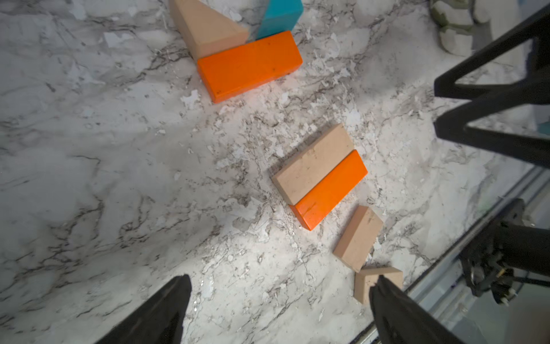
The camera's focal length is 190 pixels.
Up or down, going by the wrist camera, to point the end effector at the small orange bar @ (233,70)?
up

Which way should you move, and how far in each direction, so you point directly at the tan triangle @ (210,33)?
left: 1.8 inches and up: 4.3 inches

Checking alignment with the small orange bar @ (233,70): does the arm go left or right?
left

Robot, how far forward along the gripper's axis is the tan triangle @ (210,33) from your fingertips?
3.9 inches

